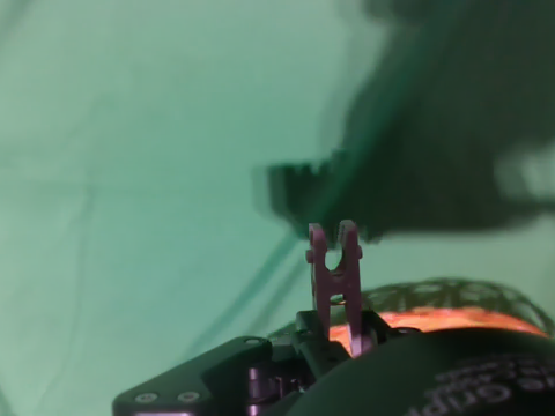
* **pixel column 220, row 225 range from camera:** 322 millimeters.
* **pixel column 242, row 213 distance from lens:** 321 millimeters.
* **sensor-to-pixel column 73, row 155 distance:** 308 millimeters.
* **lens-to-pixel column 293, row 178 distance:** 317 millimeters.
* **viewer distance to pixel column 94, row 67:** 296 millimeters.
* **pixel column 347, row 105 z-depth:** 307 millimeters.
